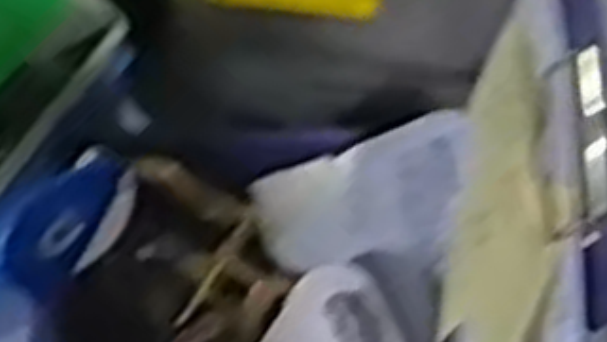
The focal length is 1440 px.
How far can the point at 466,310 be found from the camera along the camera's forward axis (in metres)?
0.52

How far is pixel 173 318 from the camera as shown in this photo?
62.3 centimetres

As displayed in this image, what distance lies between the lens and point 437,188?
59.1 centimetres

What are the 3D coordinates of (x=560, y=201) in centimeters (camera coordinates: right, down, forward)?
(8.3, 1.0, 45.8)

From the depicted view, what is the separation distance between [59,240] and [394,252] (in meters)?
0.13

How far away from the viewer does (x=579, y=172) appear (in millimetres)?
458

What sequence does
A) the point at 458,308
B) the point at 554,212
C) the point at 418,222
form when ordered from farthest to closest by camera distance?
the point at 418,222 → the point at 458,308 → the point at 554,212

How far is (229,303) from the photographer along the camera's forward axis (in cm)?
60.3

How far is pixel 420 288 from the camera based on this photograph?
0.58 metres

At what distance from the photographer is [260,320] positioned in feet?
1.95

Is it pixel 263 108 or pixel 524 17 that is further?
pixel 263 108

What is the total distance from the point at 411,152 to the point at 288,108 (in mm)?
61

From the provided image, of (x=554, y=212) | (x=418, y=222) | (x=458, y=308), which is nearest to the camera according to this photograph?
(x=554, y=212)

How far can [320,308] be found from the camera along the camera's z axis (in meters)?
0.57

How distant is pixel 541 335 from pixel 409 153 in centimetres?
16.4

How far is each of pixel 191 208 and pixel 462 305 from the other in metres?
0.13

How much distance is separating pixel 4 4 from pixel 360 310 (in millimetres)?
193

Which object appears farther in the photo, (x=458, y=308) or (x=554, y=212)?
(x=458, y=308)

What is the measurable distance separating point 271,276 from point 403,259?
59 millimetres

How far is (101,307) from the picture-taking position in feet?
2.07

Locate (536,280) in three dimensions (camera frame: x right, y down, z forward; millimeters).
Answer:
(74, 35, 456)

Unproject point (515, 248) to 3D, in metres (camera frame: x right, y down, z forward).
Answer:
(0.071, 0.026, 0.477)

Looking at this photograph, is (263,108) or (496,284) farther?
(263,108)
